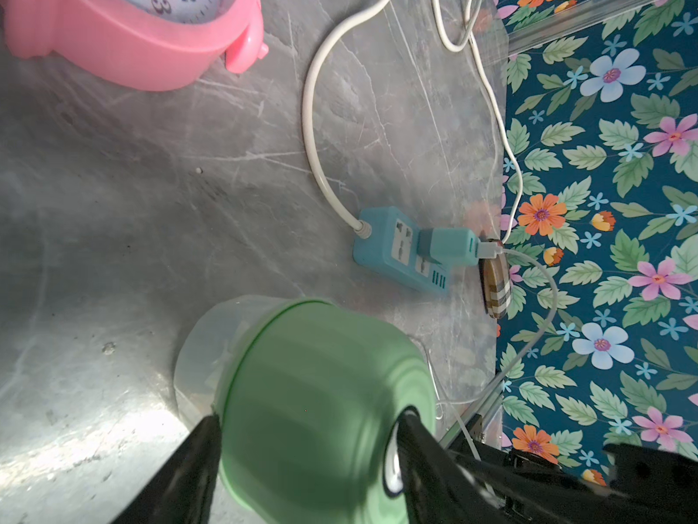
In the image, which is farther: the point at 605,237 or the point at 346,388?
the point at 605,237

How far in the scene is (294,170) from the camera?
0.206 metres

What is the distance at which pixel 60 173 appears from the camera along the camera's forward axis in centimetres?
10.6

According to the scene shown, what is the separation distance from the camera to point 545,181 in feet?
2.360

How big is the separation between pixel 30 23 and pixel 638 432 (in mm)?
949

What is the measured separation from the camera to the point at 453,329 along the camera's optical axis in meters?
0.485

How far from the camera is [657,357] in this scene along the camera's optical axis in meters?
0.626

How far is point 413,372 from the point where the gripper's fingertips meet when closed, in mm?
38

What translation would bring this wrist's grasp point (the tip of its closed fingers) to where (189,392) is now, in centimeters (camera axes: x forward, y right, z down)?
(3.9, -6.6, 0.8)

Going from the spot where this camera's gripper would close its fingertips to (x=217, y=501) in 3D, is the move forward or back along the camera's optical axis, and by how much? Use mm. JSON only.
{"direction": "back", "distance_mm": 18}

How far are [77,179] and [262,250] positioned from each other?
9.8 centimetres

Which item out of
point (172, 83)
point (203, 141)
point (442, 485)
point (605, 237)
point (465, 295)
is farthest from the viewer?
point (605, 237)

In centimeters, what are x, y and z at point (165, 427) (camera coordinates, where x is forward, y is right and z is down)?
(14.1, -9.5, 8.0)

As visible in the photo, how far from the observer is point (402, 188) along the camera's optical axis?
1.102 feet

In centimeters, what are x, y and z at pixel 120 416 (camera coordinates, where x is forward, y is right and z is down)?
(12.4, -10.7, 6.8)

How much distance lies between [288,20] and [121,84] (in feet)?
0.416

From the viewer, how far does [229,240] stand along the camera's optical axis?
0.167 metres

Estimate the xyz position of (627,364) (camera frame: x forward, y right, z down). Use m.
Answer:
(0.647, 0.543, 0.190)

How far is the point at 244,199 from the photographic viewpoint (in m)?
0.174

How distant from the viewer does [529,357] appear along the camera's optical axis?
74.2 cm

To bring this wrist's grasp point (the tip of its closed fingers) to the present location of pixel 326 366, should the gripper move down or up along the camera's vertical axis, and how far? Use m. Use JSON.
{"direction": "up", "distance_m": 0.022}

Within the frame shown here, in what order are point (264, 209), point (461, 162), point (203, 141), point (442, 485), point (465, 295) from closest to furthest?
point (442, 485) < point (203, 141) < point (264, 209) < point (461, 162) < point (465, 295)

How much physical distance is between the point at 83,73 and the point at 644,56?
2.911 ft

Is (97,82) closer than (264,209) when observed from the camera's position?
Yes

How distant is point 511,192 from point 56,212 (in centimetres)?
83.7

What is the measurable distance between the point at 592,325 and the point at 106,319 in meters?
0.834

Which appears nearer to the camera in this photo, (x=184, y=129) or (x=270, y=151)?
(x=184, y=129)
